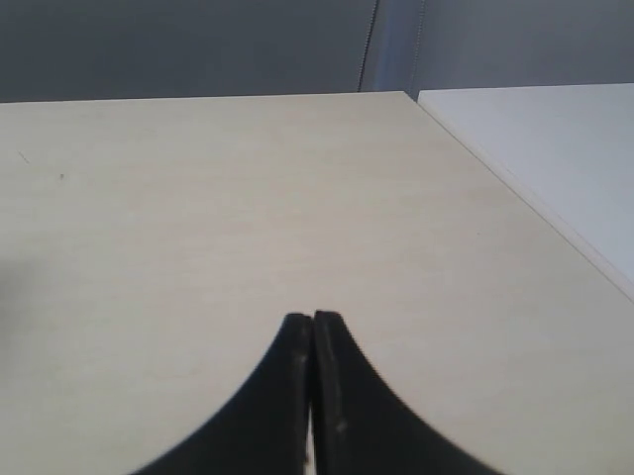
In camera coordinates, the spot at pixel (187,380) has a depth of 0.301 metres.
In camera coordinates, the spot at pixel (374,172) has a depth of 0.517 metres.
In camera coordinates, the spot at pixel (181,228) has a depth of 0.416 metres.
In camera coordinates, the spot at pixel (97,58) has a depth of 0.734 metres.
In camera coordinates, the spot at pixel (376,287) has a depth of 0.382 metres.
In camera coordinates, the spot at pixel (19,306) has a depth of 0.336 metres.
